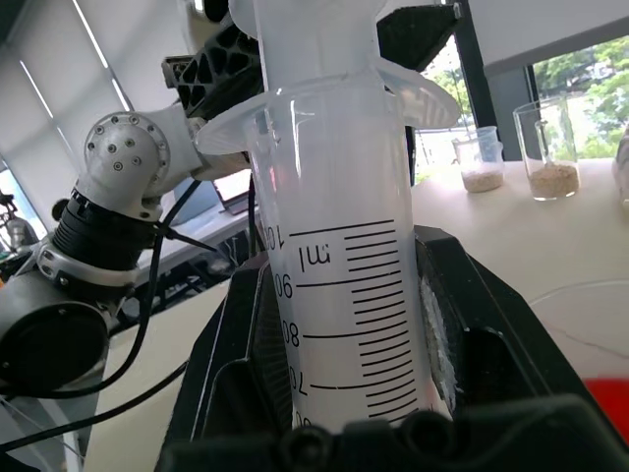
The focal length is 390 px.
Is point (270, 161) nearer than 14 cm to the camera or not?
yes

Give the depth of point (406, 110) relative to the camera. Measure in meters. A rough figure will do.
0.09 m

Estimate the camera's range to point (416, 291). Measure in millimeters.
83 mm

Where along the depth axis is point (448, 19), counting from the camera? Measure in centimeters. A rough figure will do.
12 cm

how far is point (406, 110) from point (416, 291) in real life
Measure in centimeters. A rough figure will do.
4 cm

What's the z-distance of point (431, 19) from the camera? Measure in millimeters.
120 mm

